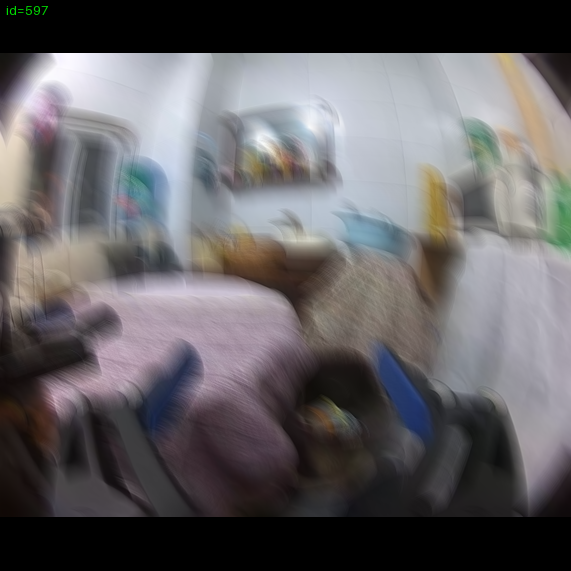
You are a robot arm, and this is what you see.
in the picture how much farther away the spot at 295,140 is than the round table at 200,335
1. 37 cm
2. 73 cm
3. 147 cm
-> 2. 73 cm
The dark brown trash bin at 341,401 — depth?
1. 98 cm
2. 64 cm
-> 2. 64 cm
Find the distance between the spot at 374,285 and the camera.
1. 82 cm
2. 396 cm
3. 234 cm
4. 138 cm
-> 1. 82 cm
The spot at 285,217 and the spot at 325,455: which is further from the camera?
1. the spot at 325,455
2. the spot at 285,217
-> 2. the spot at 285,217
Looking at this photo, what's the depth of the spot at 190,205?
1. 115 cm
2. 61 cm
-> 1. 115 cm
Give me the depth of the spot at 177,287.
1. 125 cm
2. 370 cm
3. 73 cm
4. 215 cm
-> 3. 73 cm
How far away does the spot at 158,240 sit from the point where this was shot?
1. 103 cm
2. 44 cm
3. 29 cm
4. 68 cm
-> 1. 103 cm
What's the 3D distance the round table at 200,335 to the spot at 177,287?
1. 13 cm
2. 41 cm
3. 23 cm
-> 2. 41 cm
